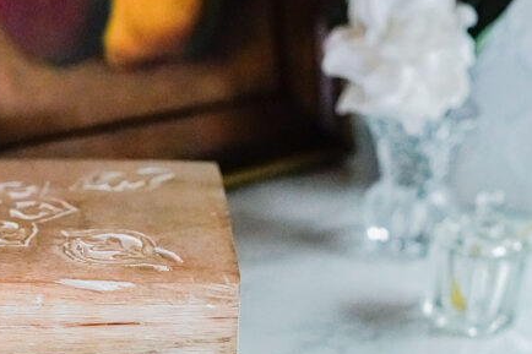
how long the glass vase located at (413, 180) is?
1. 94 mm
2. 48 mm
Answer: 1
Length of the small glass jar located at (477, 268) (longest side)?
1. 23 mm
2. 78 mm
3. 42 mm
Answer: 2
distance from camera to the glass vase located at (413, 180)?
1. 722 mm
2. 482 mm
3. 1081 mm
Answer: 1
the small glass jar located at (477, 268) broader than 94 mm
1. Yes
2. No
Answer: 2
what is distance of the small glass jar located at (477, 268) to the camera
1. 624 mm
2. 321 mm
Answer: 1
